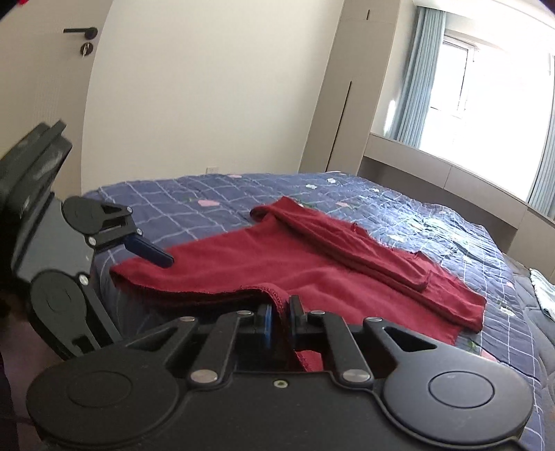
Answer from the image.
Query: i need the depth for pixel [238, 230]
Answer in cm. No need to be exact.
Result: The camera is 43 cm from pixel [238, 230].
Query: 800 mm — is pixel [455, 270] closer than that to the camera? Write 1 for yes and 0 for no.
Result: 1
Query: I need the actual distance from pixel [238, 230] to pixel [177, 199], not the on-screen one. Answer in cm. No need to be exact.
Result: Looks like 19 cm.
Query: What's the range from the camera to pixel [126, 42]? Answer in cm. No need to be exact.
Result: The depth is 78 cm.
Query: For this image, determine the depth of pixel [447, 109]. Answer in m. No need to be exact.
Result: Pixel [447, 109] sits about 1.85 m away.
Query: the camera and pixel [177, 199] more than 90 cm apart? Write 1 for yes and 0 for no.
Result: 0
